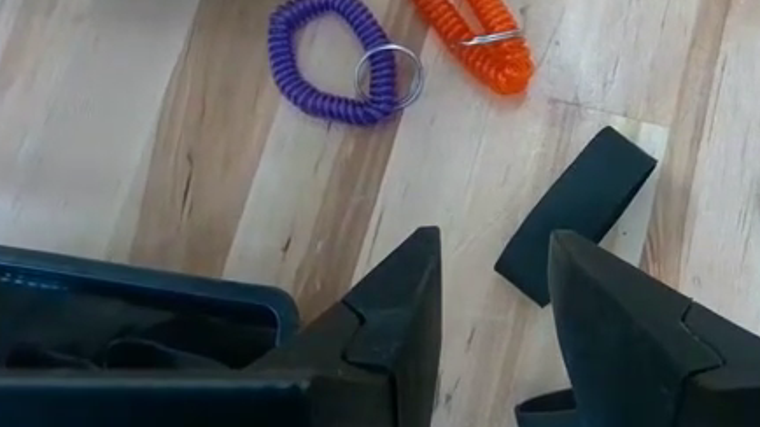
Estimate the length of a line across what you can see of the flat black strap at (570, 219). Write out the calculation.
Real span ≈ 5.7 cm
Endpoints: (517, 286), (631, 144)
Apparent span = √((631 − 517)² + (286 − 144)²) = 182 px
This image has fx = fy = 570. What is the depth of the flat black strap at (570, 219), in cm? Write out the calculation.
Distance from the camera = focal length × real span / apparent span = 570 × 5.7 / 182 = 17.9 cm
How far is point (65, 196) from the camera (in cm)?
20.4
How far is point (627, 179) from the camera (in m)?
0.176
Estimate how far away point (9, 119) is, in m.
0.212
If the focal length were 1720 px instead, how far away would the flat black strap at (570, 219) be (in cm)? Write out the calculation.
Distance from the camera = focal length × real span / apparent span = 1720 × 5.7 / 182 = 53.9 cm
